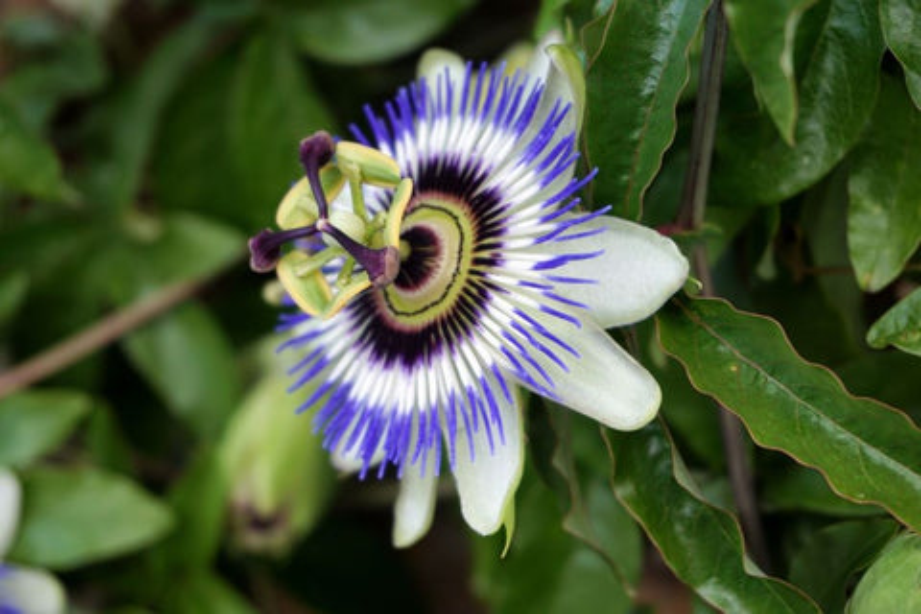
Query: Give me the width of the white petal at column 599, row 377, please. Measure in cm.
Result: 1.2 centimeters.
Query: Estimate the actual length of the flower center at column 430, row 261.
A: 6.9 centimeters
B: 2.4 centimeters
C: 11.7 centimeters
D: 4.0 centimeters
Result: B
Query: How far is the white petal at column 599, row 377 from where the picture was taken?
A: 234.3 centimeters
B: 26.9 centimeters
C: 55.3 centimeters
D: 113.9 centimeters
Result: B
